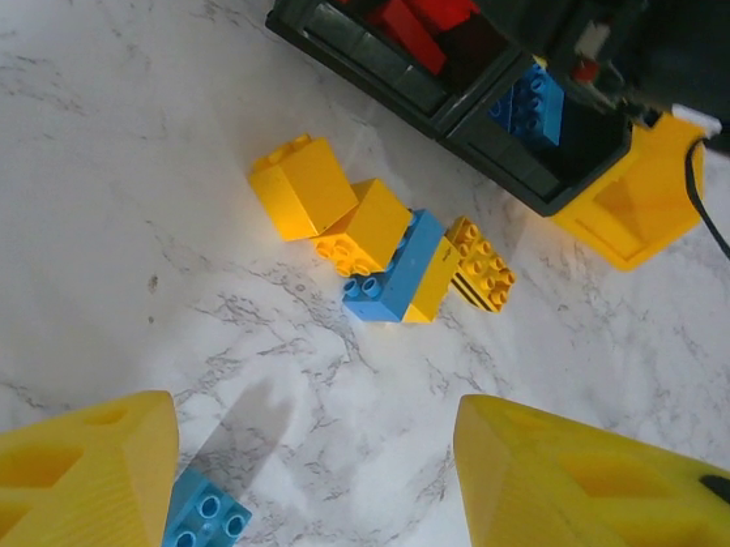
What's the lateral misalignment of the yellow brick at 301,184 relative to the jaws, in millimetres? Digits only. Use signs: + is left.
9
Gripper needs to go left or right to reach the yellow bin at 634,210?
right
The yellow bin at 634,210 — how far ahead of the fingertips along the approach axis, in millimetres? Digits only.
329
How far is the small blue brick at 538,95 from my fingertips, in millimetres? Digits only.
349
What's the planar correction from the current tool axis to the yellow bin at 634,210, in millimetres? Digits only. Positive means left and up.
-265, -102
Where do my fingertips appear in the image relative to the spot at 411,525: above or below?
above
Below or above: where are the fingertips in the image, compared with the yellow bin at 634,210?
below
